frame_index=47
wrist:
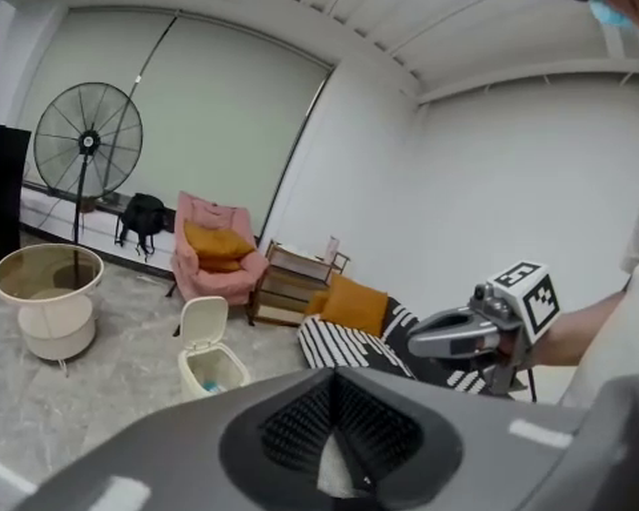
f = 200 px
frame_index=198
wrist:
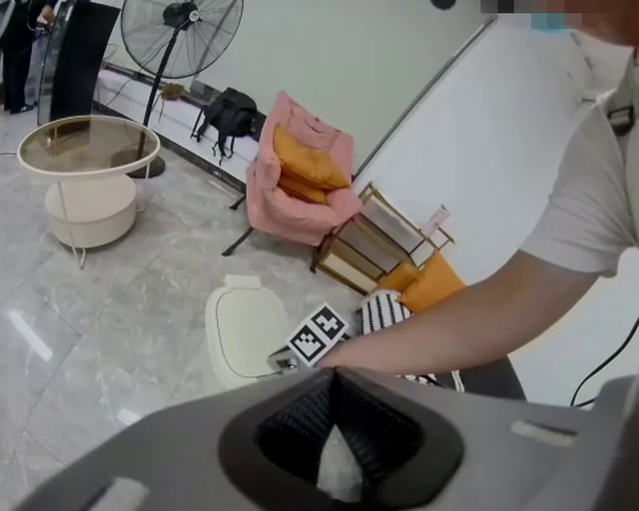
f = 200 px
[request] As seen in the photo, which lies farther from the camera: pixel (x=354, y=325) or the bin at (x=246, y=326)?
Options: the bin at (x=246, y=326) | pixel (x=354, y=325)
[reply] pixel (x=354, y=325)
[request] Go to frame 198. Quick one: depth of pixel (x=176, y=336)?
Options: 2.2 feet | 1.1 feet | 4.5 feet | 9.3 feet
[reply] 2.2 feet
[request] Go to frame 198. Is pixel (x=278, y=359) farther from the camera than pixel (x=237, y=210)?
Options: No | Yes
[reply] No
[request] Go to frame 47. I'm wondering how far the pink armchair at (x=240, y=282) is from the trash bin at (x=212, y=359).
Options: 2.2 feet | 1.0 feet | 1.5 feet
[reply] 2.2 feet
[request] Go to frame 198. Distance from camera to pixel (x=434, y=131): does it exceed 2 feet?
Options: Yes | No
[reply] Yes
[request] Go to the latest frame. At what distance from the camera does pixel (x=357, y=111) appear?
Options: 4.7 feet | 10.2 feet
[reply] 4.7 feet
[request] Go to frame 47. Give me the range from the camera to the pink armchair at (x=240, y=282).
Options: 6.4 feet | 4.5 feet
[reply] 4.5 feet
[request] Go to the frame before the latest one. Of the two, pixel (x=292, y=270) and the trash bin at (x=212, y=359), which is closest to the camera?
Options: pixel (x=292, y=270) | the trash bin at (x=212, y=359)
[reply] the trash bin at (x=212, y=359)
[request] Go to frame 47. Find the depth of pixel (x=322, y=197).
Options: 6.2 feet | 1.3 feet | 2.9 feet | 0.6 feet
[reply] 6.2 feet
